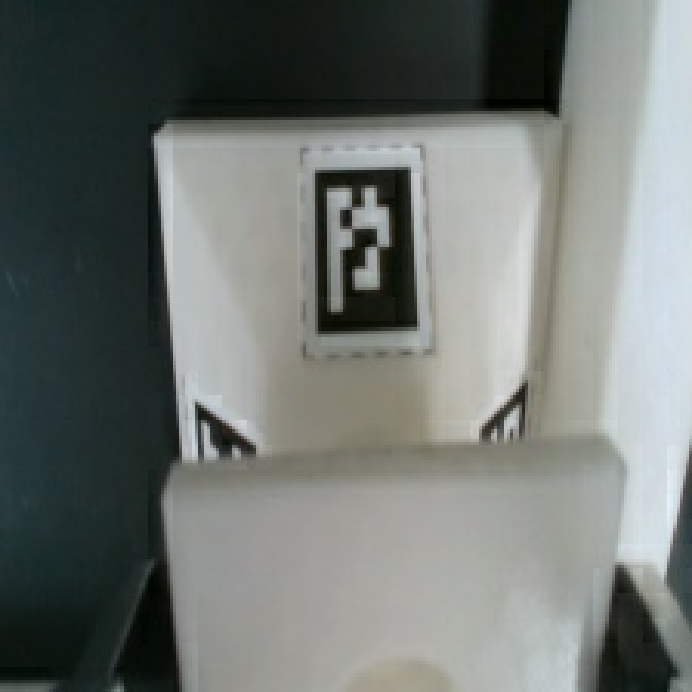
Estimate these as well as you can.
(1) Need depth of the surface at [115, 115] from the camera. I need it in inches. Answer in JSON.
Solution: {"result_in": 4.2}
(2) Quick check: how far is the surface at [452, 341] from the surface at [20, 69], in inches? Answer in JSON.
Solution: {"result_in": 3.9}
(3) depth check: the surface at [165, 106] vs the surface at [650, 186], which is farther
Answer in JSON.
Solution: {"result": "surface at [165, 106]"}
(4) When you look at this picture and think about how far things are from the camera, which would you say is nearer, the surface at [180, 270] or the surface at [396, 579]? Answer in JSON.
Solution: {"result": "surface at [396, 579]"}
(5) the depth at the surface at [20, 69], in inches? Answer in JSON.
Solution: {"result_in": 4.1}
(6) Let me know the depth of the surface at [452, 341]. I need it in inches. Answer in JSON.
Solution: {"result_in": 4.4}
(7) Find the real distance, not the image one, between the surface at [650, 186] and the surface at [396, 579]. I need it in inches. Answer in JSON.
Solution: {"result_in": 2.3}
